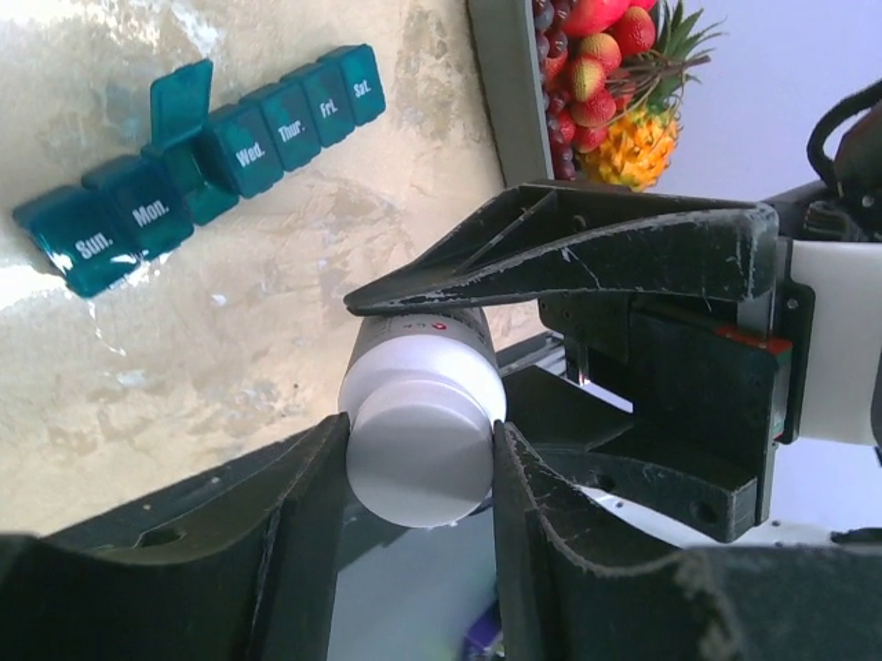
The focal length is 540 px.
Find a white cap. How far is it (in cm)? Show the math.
Pixel: (421, 446)
Edges: (420, 380), (420, 526)
Span in pixels = 526 - 380 = 146 px
Physical span ~ 3.9 cm
Depth = focal length * physical span / span in pixels = 540 * 3.9 / 146 = 14.4 cm
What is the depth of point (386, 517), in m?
0.139
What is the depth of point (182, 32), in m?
0.242
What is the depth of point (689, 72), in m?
0.654
